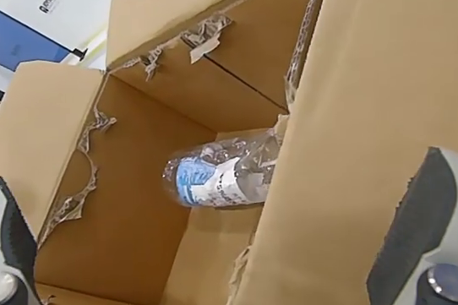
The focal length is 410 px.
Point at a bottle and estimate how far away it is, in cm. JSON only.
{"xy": [216, 173], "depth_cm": 39.0}
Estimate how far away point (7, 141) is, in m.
0.467
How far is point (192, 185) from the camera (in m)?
0.416
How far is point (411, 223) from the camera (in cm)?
9.1
